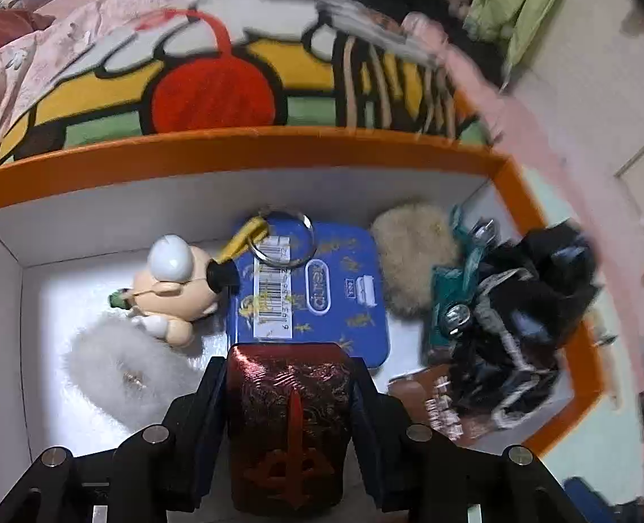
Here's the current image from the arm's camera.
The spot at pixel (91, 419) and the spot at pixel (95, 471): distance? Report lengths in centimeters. 7.3cm or so.
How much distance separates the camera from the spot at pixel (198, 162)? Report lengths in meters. It's 0.124m away.
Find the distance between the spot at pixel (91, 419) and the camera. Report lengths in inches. Maybe 4.5in.
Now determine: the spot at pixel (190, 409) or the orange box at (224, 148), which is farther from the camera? The orange box at (224, 148) is farther.
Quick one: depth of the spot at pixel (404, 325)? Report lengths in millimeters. The camera is 171mm from the spot at pixel (404, 325).
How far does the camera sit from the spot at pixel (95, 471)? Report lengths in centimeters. It's 5.8cm away.
